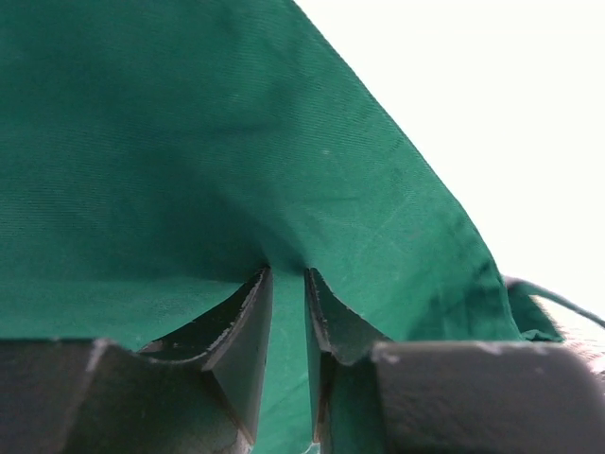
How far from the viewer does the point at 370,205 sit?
5.62 inches

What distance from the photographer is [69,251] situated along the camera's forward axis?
4.28 inches

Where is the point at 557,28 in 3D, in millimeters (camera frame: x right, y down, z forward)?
(87, -69, 124)

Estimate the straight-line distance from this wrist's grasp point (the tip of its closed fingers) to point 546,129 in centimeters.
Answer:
12.8

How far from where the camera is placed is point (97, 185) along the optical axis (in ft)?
0.337

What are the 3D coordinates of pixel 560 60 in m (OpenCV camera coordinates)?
(0.095, -0.063, 0.135)

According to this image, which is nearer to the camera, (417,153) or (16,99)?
(16,99)

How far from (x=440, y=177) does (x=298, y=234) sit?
65 millimetres

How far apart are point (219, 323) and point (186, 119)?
5.6 cm

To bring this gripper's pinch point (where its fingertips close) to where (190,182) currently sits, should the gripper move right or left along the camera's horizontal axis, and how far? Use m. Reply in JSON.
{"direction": "left", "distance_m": 0.029}

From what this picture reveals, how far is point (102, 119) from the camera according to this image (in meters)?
0.095

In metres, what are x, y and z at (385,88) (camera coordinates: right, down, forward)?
(0.027, -0.045, 0.117)

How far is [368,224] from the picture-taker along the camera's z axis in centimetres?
14.8

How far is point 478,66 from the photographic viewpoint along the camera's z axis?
4.85 inches

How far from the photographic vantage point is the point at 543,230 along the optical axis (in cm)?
22.2

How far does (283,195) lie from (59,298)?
0.079 metres

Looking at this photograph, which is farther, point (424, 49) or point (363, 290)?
point (363, 290)

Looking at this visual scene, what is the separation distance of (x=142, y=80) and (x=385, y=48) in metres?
0.067

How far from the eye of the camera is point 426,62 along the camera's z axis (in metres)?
0.115

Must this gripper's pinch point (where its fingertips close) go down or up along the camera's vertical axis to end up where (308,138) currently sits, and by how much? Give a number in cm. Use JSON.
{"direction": "up", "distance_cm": 4.6}

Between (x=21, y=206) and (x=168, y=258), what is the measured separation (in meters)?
0.043

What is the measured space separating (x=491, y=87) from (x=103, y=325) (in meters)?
0.161

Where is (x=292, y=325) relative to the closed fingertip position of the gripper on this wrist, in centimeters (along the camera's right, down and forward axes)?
(0.1, 2.8, 2.7)

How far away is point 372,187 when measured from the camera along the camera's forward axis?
138mm

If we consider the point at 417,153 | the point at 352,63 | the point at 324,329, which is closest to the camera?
the point at 324,329

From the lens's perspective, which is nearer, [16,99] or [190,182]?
[16,99]

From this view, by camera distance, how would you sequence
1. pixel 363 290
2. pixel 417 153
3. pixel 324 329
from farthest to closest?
pixel 363 290 > pixel 417 153 > pixel 324 329
